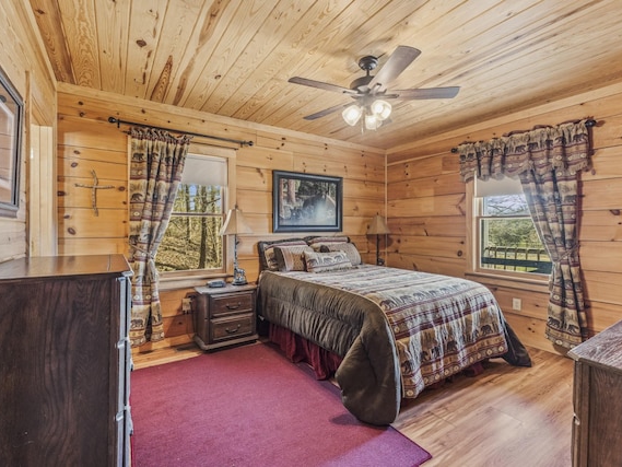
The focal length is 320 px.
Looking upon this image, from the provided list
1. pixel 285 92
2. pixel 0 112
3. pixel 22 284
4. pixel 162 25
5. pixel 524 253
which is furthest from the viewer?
pixel 524 253

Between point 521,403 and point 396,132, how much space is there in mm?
2991

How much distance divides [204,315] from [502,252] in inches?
124

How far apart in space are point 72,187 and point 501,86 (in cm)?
371

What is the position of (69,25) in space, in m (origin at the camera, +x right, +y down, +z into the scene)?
(-1.41, -1.21, 1.85)

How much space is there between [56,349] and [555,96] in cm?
388

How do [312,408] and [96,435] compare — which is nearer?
[96,435]

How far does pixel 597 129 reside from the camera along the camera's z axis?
2759 millimetres

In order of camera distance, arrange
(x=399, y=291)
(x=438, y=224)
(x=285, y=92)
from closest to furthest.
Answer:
(x=399, y=291) → (x=285, y=92) → (x=438, y=224)

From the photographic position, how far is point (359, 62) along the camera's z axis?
2233 millimetres

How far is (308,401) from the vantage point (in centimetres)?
217

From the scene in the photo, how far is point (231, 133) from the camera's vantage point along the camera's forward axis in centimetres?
346

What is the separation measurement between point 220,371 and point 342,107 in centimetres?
230

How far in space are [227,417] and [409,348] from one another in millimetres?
1223

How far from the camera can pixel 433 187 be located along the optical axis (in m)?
4.05

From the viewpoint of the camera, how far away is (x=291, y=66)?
92.3 inches

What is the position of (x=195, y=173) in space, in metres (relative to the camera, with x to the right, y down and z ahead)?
(-1.20, -0.62, 3.30)

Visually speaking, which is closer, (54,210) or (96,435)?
(96,435)

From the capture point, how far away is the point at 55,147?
99.4 inches

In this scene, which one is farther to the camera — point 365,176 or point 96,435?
point 365,176

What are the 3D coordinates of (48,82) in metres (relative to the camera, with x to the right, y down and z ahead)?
(-1.91, -1.10, 2.30)

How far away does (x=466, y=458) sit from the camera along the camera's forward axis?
1.65m

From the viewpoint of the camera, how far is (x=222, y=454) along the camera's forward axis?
1.68 meters
